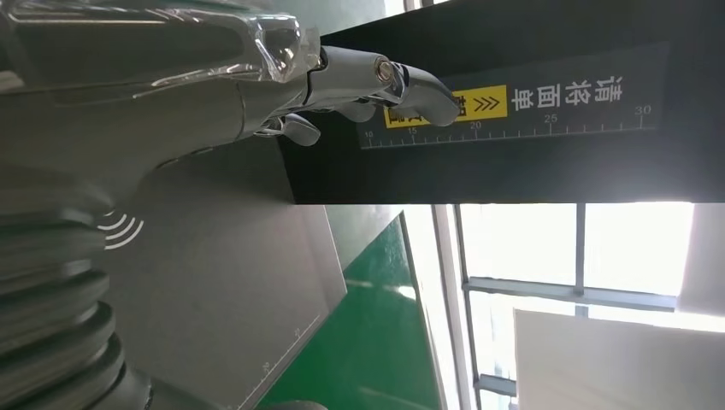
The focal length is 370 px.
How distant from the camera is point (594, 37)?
18.0cm

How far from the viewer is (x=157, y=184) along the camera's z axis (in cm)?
20.2

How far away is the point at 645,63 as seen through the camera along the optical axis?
175mm

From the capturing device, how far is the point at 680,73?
17.1 cm

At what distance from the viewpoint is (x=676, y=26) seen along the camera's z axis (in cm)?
16.5

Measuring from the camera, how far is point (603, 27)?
0.581 feet

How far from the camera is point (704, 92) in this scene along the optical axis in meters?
0.170

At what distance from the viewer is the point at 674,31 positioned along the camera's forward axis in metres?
0.166
